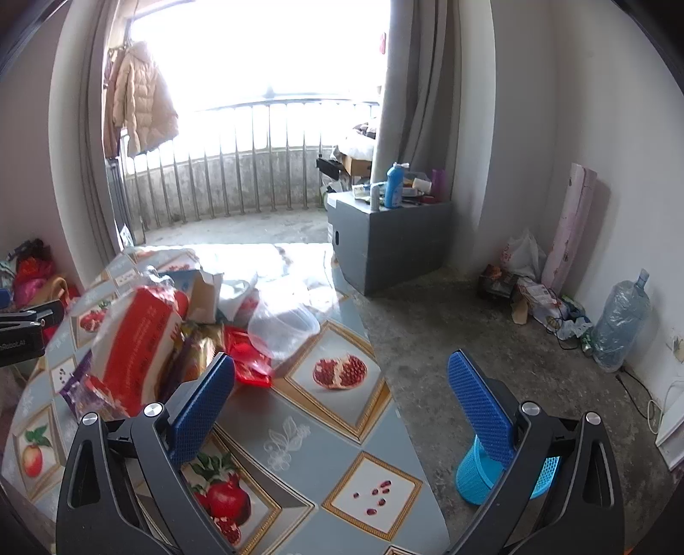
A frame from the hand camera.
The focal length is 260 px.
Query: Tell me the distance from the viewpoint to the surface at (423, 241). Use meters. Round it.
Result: ~1.25 meters.
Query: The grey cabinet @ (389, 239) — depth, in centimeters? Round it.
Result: ~112 centimeters.
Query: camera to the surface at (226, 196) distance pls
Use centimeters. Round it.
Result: ~216 centimeters.
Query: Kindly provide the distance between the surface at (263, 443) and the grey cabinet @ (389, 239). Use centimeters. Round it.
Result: ~102 centimeters.
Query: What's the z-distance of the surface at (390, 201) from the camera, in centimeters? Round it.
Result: ~105 centimeters.
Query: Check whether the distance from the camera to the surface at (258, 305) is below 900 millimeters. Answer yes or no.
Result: Yes.
